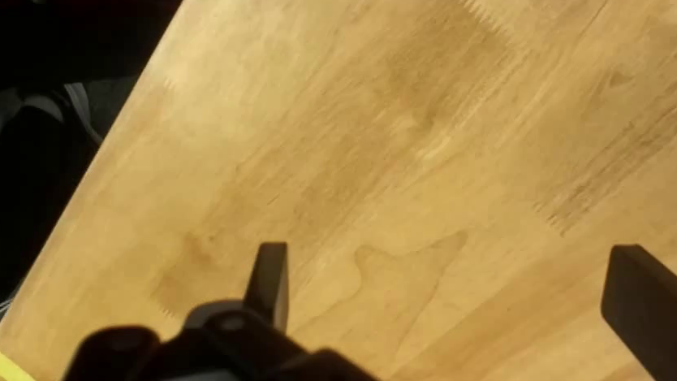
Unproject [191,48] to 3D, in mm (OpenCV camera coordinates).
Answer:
(-78, -75, 314)

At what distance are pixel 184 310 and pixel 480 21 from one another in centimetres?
26.0

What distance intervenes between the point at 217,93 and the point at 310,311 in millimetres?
142

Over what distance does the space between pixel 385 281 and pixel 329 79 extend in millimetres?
120

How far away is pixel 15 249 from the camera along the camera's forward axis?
987 mm

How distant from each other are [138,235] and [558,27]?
10.64 inches

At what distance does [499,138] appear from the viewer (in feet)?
0.95

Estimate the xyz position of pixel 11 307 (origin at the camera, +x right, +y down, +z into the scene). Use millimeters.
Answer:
(-243, 87, 442)

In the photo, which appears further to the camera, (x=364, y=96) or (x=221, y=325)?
(x=364, y=96)

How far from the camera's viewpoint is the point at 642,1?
0.25 metres

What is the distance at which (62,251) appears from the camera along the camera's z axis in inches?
15.83

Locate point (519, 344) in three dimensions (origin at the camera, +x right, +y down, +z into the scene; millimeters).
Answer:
(101, 87, 334)

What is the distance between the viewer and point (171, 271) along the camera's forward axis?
383 mm

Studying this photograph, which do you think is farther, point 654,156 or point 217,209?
point 217,209

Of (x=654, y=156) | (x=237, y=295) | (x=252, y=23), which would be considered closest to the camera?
(x=654, y=156)

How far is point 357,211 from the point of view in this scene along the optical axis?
327 mm

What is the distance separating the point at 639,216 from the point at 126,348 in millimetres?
257

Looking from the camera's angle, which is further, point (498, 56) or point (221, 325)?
point (498, 56)

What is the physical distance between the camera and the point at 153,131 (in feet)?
1.12

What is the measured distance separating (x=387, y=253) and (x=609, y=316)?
0.18m

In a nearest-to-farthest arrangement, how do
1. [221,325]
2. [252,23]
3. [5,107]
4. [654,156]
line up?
[221,325]
[654,156]
[252,23]
[5,107]

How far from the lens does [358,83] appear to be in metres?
0.30

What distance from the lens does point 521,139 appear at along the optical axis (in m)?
0.29
